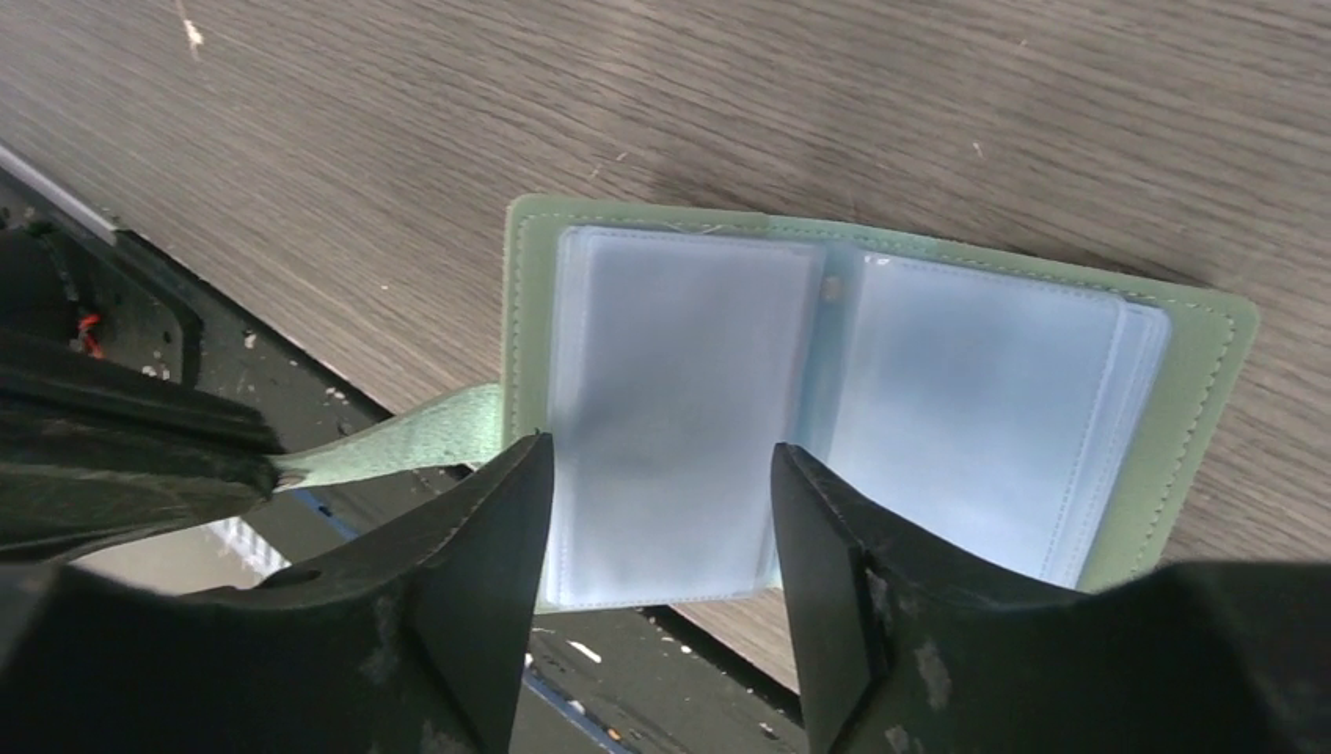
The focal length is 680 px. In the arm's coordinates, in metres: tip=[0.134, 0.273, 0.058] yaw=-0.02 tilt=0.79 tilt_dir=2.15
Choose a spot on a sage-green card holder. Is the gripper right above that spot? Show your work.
Sage-green card holder: at (1000, 384)
Where the gripper would land: (674, 445)
Offset right in the image ≈ 0.065 m
Offset up in the image ≈ 0.017 m
Image right, in the arm's axes = (cos(yaw), sin(yaw)) = (cos(-0.02), sin(-0.02)) = (1.000, -0.020)
Image up, in the arm's axes = (-sin(yaw), cos(yaw)) = (0.020, 1.000)
Move = offset right * image right + offset up * image up = 0.065 * (1.000, -0.020) + 0.017 * (0.020, 1.000) = (0.065, 0.016) m
Target = tip + move = (0.134, 0.273) + (0.065, 0.016) = (0.199, 0.289) m
Length of the move = sqrt(0.065^2 + 0.016^2) = 0.067 m
Lined up (within 0.02 m)? 0.067 >= 0.02, so no
